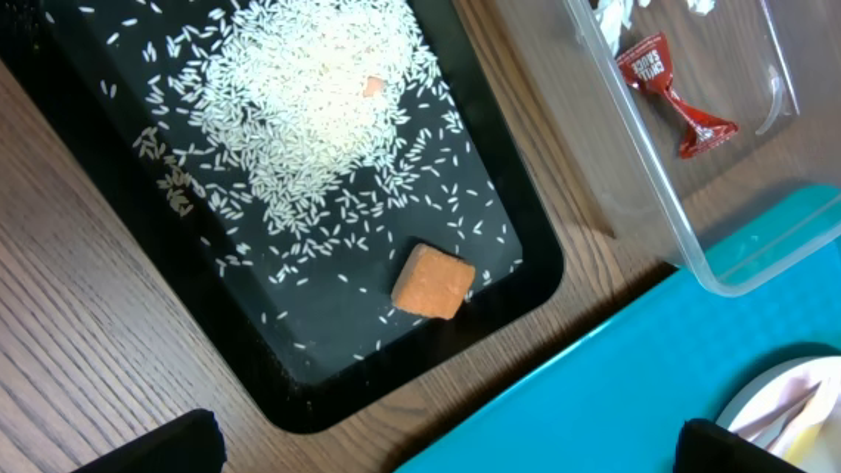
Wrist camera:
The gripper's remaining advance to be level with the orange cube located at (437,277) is 17.2 cm.
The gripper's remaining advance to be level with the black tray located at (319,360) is 16.7 cm.
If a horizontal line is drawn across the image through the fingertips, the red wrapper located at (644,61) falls above it.
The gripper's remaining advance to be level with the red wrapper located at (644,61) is 23.3 cm.
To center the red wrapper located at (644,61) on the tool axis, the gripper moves 11.4 cm right and 5.8 cm up.
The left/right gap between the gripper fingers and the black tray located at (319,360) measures 8.0 cm left.
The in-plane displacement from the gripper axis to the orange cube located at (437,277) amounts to 0.7 cm left and 5.4 cm down.
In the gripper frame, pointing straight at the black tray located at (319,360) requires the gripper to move down.
